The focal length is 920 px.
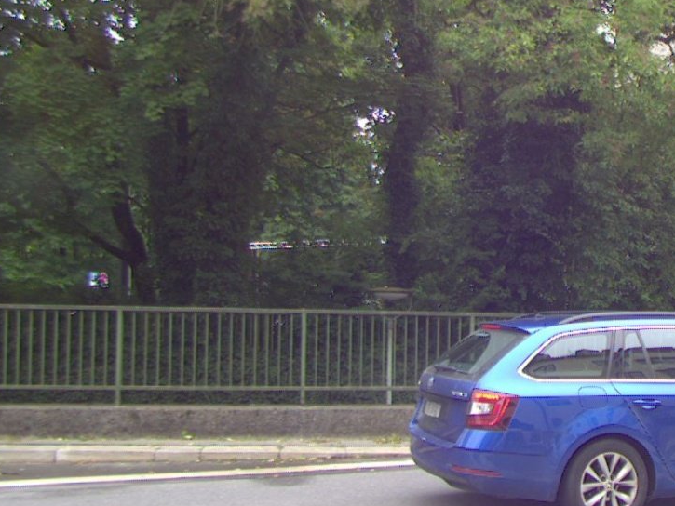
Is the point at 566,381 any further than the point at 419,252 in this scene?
No

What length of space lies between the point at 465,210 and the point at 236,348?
4741 millimetres

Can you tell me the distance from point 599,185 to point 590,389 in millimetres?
10880

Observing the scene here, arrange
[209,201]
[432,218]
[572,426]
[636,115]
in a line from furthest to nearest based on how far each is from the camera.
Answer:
[432,218]
[209,201]
[636,115]
[572,426]

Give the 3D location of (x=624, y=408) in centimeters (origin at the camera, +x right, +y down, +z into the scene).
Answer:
(196, 102, 602)

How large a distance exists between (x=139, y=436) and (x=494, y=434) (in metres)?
4.89

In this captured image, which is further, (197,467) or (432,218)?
(432,218)

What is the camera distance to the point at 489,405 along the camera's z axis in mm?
5863

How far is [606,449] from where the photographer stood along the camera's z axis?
5942mm

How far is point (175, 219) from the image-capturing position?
1603cm

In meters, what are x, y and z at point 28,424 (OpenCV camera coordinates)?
(-3.03, 1.67, 9.90)

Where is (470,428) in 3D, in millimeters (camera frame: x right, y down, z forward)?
(860, 1085, 5828)

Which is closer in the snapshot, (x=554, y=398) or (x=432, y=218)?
(x=554, y=398)

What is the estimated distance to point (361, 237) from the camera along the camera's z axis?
16344mm

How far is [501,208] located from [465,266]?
3.98ft

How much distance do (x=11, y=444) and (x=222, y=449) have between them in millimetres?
2021

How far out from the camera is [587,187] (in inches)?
635

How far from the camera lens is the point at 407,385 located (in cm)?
607

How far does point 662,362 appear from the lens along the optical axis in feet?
21.4

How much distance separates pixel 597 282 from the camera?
15990 millimetres

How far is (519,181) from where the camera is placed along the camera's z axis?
15555 millimetres

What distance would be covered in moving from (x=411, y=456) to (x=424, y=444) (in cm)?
11

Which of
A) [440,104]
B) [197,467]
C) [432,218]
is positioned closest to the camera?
[197,467]
